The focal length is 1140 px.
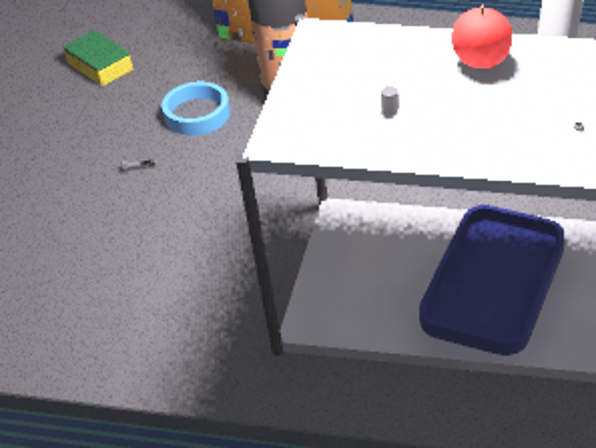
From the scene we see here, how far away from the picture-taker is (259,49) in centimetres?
157.3

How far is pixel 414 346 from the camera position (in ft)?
4.226

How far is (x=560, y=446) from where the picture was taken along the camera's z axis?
1188 mm

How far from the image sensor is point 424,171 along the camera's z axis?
1.084 m

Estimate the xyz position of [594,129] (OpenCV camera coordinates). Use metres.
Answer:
(0.295, -0.094, 1.102)

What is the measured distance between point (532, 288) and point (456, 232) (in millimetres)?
120

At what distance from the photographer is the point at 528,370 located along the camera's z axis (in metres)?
1.253

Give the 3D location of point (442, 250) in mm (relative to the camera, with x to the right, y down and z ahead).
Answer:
(178, 32, 1390)

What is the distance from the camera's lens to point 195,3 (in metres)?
1.864

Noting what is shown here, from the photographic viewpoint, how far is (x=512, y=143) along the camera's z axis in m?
1.100

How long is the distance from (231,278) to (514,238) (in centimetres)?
35.0

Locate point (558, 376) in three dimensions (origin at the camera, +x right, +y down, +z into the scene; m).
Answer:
(0.291, 0.172, 1.249)

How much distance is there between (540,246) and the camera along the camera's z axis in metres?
1.372

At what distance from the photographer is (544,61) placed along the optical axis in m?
1.190
